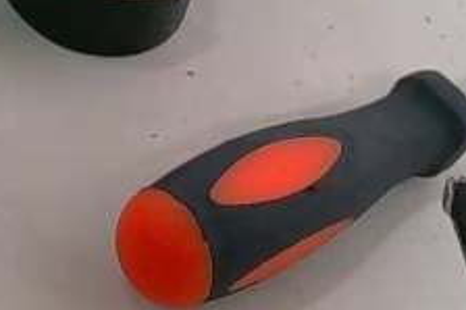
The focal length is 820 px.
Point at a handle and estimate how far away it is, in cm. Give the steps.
Location: (290, 194)
Opposite edges: (268, 127), (326, 243)
Size in pixels = √((326 − 268)² + (243 − 127)²) = 130 px
True size ≈ 2.5 cm
Depth = focal length × true size / size in pixels = 820 × 2.5 / 130 = 15.8 cm
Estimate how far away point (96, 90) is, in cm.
18.5
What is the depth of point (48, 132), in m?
0.174
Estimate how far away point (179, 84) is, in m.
0.194
